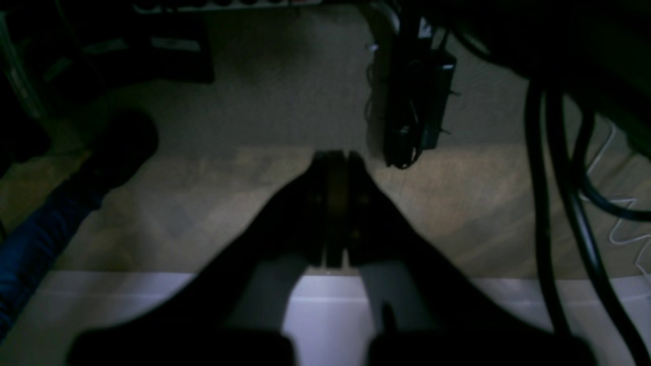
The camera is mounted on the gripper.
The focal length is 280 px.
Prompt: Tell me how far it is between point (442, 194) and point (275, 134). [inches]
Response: 13.1 in.

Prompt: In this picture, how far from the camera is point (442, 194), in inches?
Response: 21.1 in.

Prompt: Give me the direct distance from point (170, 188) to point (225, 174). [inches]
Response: 4.9 in.

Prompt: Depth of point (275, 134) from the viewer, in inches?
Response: 17.9 in.

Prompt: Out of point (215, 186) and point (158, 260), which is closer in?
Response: Point (215, 186).

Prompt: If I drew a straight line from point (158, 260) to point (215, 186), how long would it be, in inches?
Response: 13.0 in.

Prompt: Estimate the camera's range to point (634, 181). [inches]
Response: 19.3 in.

